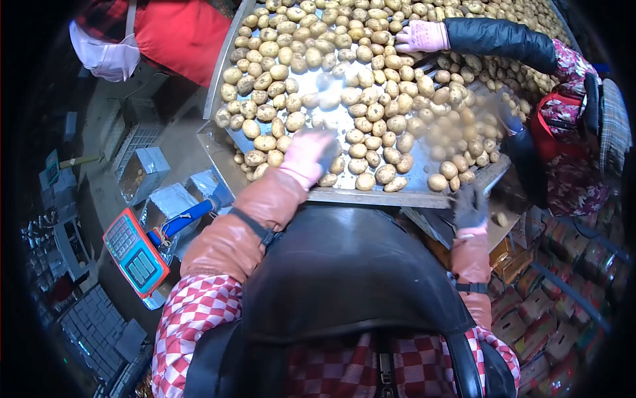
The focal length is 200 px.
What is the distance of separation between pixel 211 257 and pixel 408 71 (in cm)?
58.2

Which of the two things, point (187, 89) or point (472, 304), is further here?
point (187, 89)

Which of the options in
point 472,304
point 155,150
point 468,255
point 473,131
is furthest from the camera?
point 155,150

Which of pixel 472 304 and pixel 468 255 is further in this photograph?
pixel 468 255

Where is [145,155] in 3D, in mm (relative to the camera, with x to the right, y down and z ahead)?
(-1467, -346, 1070)

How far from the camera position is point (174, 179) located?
56.82 inches

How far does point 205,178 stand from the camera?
1.081m

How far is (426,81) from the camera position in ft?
1.328

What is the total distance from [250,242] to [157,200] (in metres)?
0.855

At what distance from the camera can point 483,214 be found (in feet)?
1.290

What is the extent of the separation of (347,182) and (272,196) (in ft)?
0.806

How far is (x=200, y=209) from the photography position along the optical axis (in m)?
0.825

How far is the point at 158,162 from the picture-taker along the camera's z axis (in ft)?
3.952

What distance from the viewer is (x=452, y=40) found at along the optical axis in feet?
1.005

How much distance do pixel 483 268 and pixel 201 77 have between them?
1064 millimetres

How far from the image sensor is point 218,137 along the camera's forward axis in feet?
2.368

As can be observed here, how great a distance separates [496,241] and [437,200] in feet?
1.302

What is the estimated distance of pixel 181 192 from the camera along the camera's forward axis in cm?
96.5

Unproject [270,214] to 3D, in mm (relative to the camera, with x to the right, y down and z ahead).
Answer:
(-109, 27, 351)

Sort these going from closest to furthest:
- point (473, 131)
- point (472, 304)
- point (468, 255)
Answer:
point (472, 304)
point (468, 255)
point (473, 131)

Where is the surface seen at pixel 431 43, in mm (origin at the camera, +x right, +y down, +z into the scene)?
(246, -382, 343)

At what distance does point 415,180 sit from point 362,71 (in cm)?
33.6
